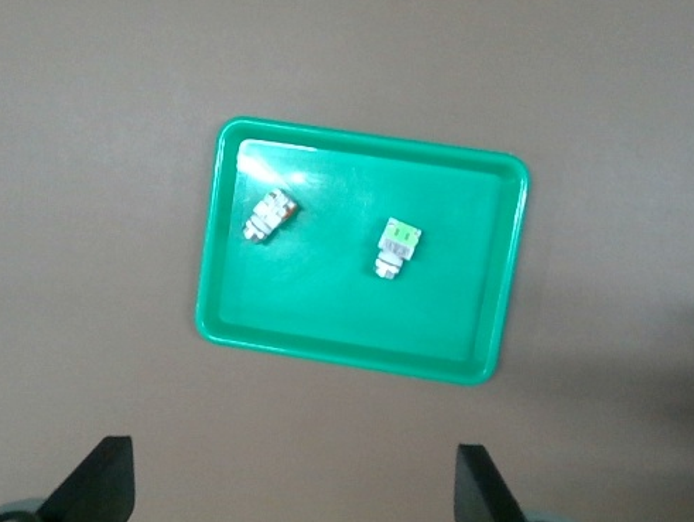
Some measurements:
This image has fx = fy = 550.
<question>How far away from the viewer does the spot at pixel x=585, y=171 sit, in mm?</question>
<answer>606 millimetres</answer>
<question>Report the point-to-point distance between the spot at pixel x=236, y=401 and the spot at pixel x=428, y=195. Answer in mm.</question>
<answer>325 millimetres</answer>
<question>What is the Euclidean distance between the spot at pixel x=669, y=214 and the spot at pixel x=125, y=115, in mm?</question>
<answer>615 millimetres</answer>
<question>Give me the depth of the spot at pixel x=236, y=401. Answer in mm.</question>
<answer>639 millimetres</answer>
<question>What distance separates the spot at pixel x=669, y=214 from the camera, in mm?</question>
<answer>607 millimetres</answer>
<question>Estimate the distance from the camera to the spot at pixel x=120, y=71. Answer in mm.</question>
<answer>610 millimetres</answer>
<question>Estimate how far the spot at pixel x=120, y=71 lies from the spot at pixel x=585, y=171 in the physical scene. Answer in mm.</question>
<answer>529 millimetres</answer>
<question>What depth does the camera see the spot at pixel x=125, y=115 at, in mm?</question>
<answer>614 millimetres</answer>
